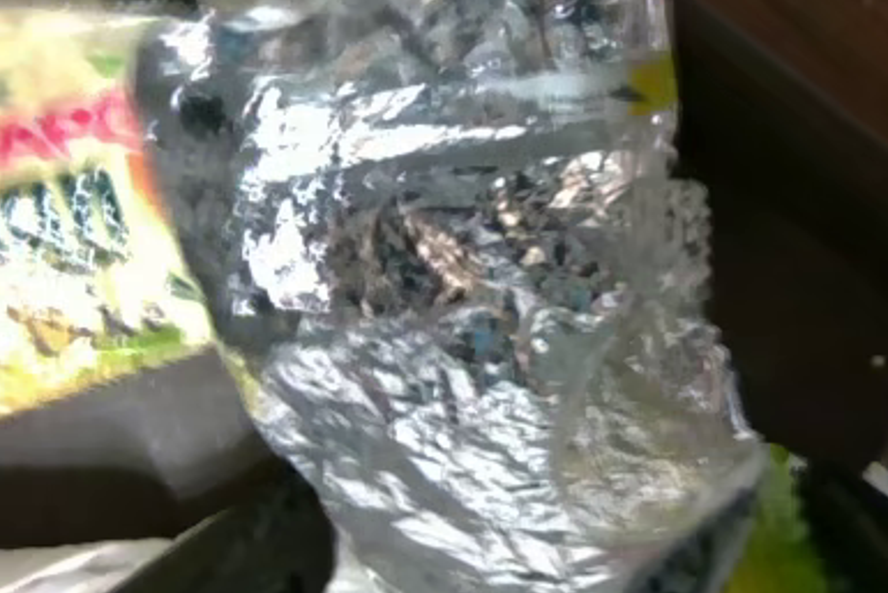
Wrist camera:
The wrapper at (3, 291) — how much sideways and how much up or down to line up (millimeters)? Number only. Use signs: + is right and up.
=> (-65, +28)
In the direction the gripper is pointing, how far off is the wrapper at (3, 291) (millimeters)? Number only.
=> 5
